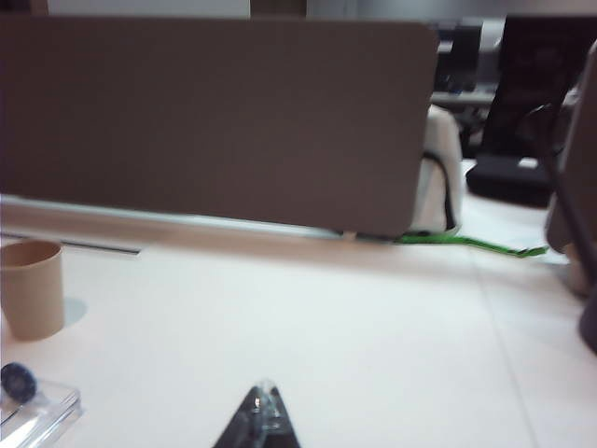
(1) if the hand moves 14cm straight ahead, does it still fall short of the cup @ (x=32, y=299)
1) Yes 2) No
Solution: 1
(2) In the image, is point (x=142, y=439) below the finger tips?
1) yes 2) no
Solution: 1
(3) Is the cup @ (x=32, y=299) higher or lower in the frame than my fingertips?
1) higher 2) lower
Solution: 1
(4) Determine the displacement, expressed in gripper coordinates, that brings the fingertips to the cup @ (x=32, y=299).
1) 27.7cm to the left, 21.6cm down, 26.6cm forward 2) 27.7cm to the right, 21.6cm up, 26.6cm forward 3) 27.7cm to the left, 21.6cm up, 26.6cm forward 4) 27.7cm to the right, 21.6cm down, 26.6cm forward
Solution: 1
